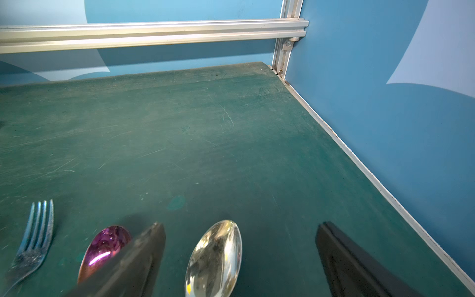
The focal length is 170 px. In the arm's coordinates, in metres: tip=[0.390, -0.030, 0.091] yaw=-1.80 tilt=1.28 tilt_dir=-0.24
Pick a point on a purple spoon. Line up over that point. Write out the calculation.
Purple spoon: pixel (111, 239)
Where the gripper would land: (238, 272)
Offset right in the picture ≈ -0.116 m
Offset up in the picture ≈ 0.020 m
Picture right, in the arm's axes = (cos(yaw), sin(yaw)) = (cos(-1.80), sin(-1.80)) = (-0.227, -0.974)
Picture up, in the arm's axes = (-sin(yaw), cos(yaw)) = (0.974, -0.227)
Move = offset right × picture right + offset up × picture up = -0.116 × (-0.227, -0.974) + 0.020 × (0.974, -0.227) = (0.046, 0.108) m
Goal = tip + move = (0.390, -0.030) + (0.046, 0.108) = (0.436, 0.078) m
Distance to move = √(0.046² + 0.108²) = 0.117 m
Lined up to begin with (within 0.02 m)? 0.117 ≥ 0.02, so no
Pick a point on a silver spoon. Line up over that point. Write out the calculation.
Silver spoon: pixel (213, 267)
Where the gripper would land: (238, 272)
Offset right in the picture ≈ -0.021 m
Offset up in the picture ≈ 0.002 m
Picture right, in the arm's axes = (cos(yaw), sin(yaw)) = (cos(-1.80), sin(-1.80)) = (-0.227, -0.974)
Picture up, in the arm's axes = (-sin(yaw), cos(yaw)) = (0.974, -0.227)
Move = offset right × picture right + offset up × picture up = -0.021 × (-0.227, -0.974) + 0.002 × (0.974, -0.227) = (0.007, 0.020) m
Goal = tip + move = (0.390, -0.030) + (0.007, 0.020) = (0.397, -0.010) m
Distance to move = √(0.007² + 0.020²) = 0.021 m
Lined up to begin with (within 0.02 m)? 0.021 ≥ 0.02, so no
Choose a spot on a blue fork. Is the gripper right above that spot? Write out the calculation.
Blue fork: pixel (42, 239)
Where the gripper would land: (238, 272)
Offset right in the picture ≈ -0.186 m
Offset up in the picture ≈ 0.022 m
Picture right, in the arm's axes = (cos(yaw), sin(yaw)) = (cos(-1.80), sin(-1.80)) = (-0.227, -0.974)
Picture up, in the arm's axes = (-sin(yaw), cos(yaw)) = (0.974, -0.227)
Move = offset right × picture right + offset up × picture up = -0.186 × (-0.227, -0.974) + 0.022 × (0.974, -0.227) = (0.064, 0.176) m
Goal = tip + move = (0.390, -0.030) + (0.064, 0.176) = (0.454, 0.146) m
Distance to move = √(0.064² + 0.176²) = 0.187 m
Lined up (within 0.02 m)? 0.187 ≥ 0.02, so no
